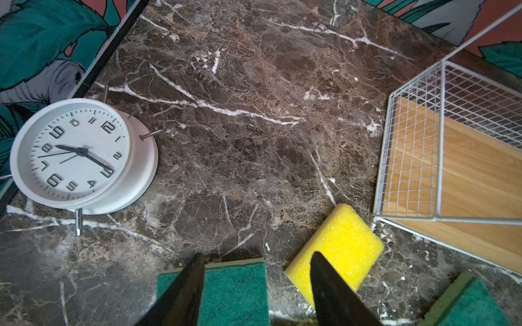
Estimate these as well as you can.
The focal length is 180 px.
The yellow sponge at (338, 242) stays where it is. Does the green sponge at (234, 291) need to be moved left or right to reach it?
right
Hey, in this wrist-cam shot, is the green sponge at (234, 291) down or up from the yellow sponge at (338, 242)?
down
Would moving the gripper ahead by 10cm leave its fingertips short of the green sponge at (234, 291)? (Y/N)
N
